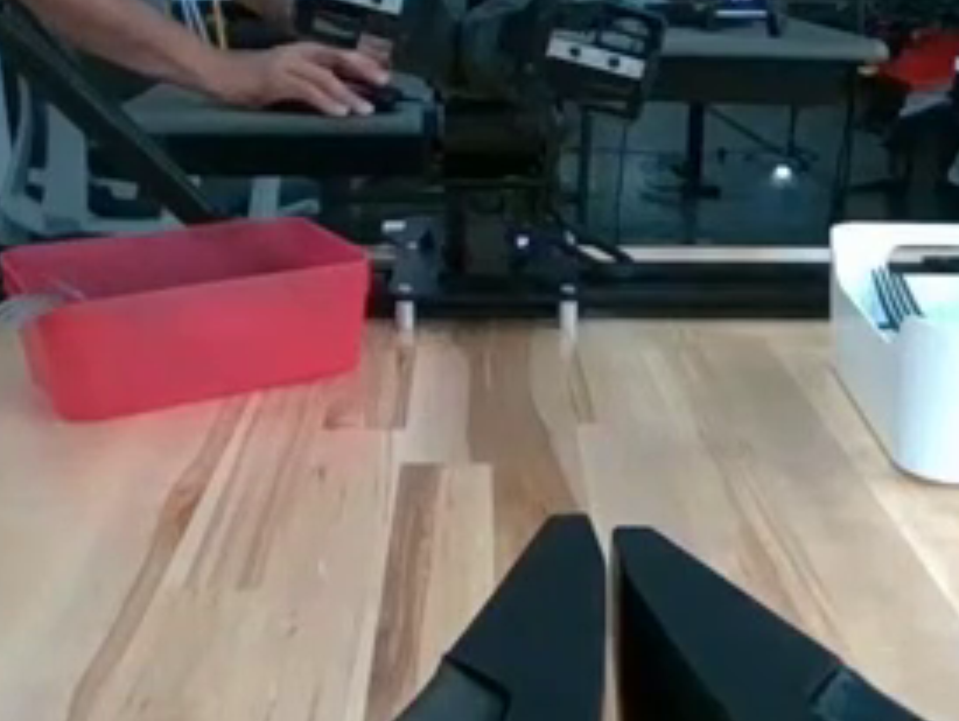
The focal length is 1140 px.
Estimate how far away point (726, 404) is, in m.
0.632
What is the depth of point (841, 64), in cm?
113.2
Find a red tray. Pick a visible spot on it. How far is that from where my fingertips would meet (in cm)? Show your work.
Where the fingertips would meet: pixel (631, 561), depth ≈ 10.9 cm
Red tray: pixel (208, 313), depth ≈ 60.2 cm
Ahead = object depth − fingertip depth = 60.2 − 10.9 = 49.3 cm
Right of the fingertips ≈ -17.7 cm
Down from the fingertips ≈ -4.8 cm
Distance = √(ahead² + right² + down²) = √(49.3² + (-17.7)² + (-4.8)²) = 52.6 cm
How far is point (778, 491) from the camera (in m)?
0.533
